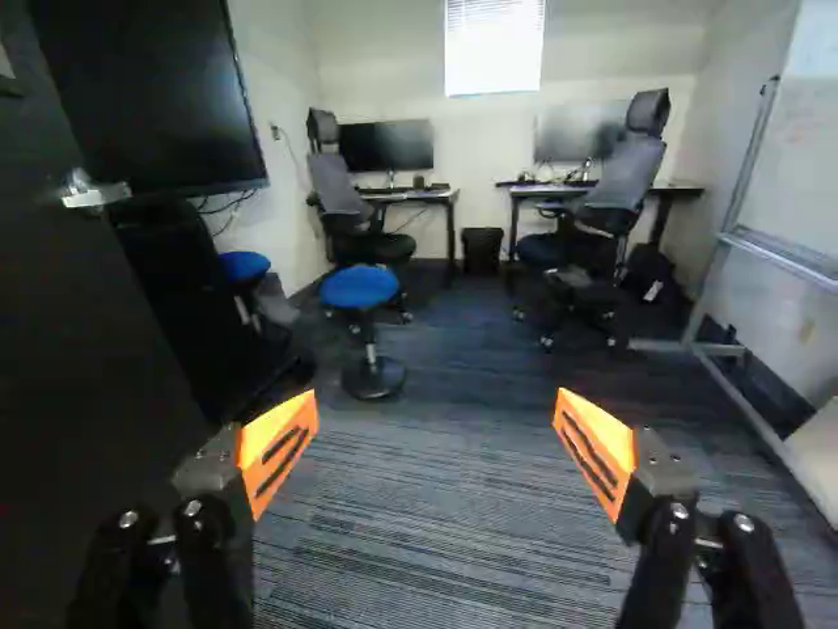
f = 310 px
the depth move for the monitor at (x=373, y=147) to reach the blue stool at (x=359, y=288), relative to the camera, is closer
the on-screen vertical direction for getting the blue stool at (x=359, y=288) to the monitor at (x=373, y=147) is up
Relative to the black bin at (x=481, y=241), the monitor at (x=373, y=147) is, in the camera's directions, 938 mm to the left, 759 mm up and 164 mm back.
